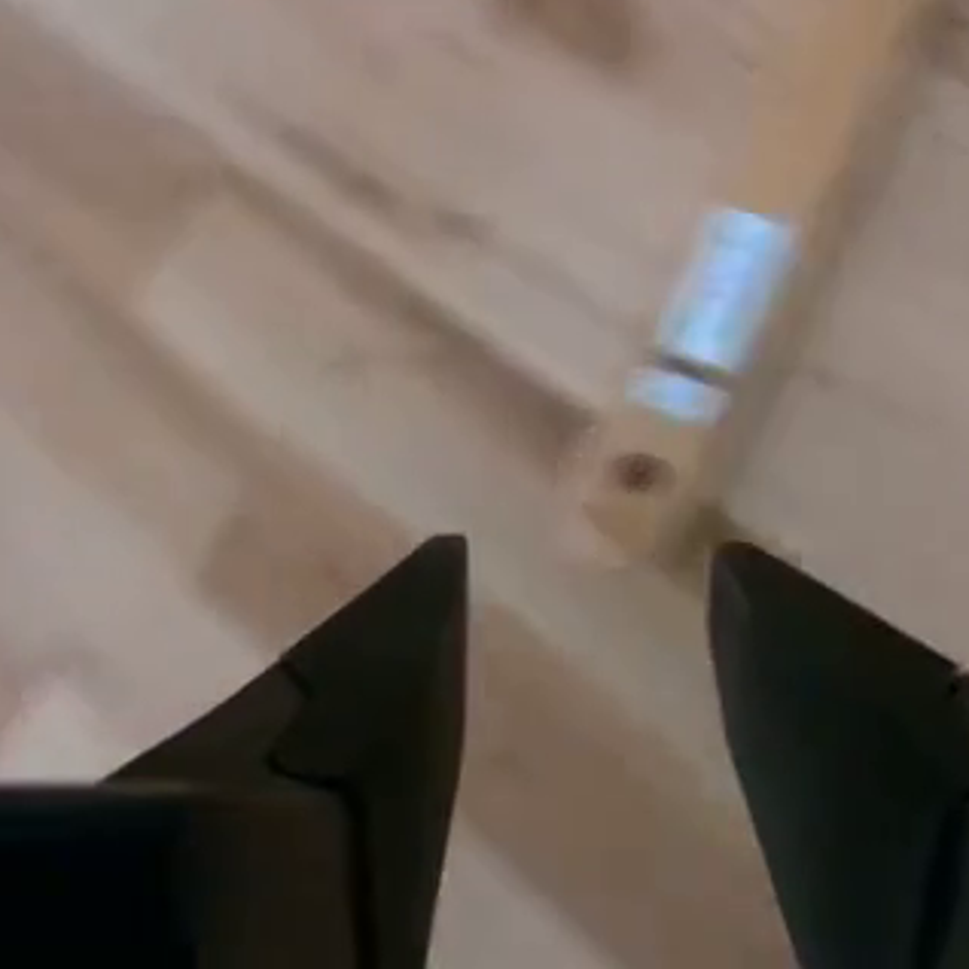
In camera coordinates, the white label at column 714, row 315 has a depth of 8 in.
